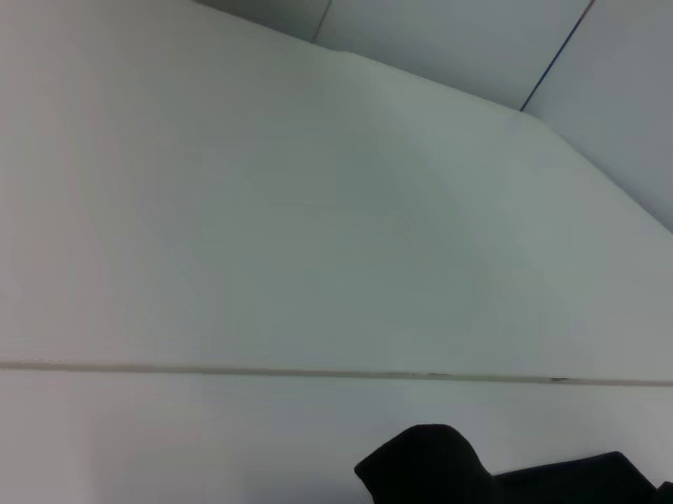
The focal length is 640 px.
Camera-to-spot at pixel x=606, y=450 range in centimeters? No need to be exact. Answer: It's about 40 centimeters away.
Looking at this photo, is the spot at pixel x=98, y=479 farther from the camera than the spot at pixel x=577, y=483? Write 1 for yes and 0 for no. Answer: 0
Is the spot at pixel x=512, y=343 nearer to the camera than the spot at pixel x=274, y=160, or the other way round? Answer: Pretty sure it's the spot at pixel x=512, y=343.
